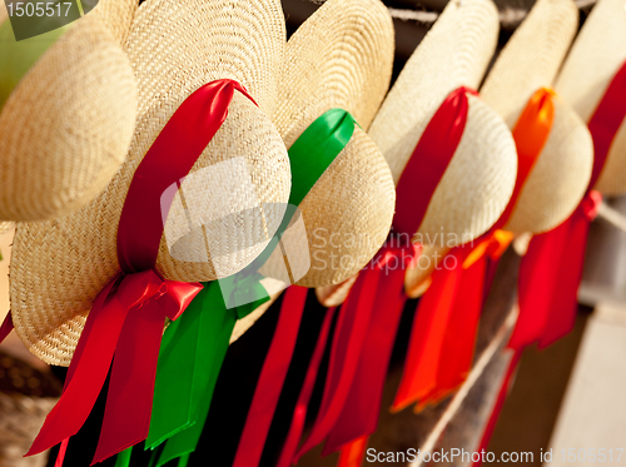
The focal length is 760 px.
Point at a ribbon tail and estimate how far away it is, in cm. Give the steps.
Location: (344, 357)
Edges: (297, 460), (372, 269)
Span in pixels = √((372 − 297)² + (460 − 269)²) = 205 px
Actual span ≈ 24.7 cm
Depth = focal length × actual span / span in pixels = 760 × 24.7 / 205 = 91.6 cm
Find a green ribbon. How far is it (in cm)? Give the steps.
Location: (218, 319)
Edges: (153, 465), (338, 109)
Span in pixels = √((338 − 153)² + (465 − 109)²) = 401 px
Actual span ≈ 39.4 cm
Depth = focal length × actual span / span in pixels = 760 × 39.4 / 401 = 74.7 cm
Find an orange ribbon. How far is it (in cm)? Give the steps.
Location: (467, 284)
Edges: (400, 410), (552, 92)
Span in pixels = √((552 − 400)² + (410 − 92)²) = 352 px
Actual span ≈ 48.9 cm
Depth = focal length × actual span / span in pixels = 760 × 48.9 / 352 = 105.6 cm
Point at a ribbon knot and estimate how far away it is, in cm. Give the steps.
Location: (157, 293)
Edges: (118, 288), (193, 297)
Span in pixels = √((193 − 118)² + (297 − 288)²) = 76 px
Actual span ≈ 6.5 cm
Depth = focal length × actual span / span in pixels = 760 × 6.5 / 76 = 65.0 cm
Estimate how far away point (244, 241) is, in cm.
62.3
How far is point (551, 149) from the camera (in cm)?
89.5
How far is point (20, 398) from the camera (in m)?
0.790
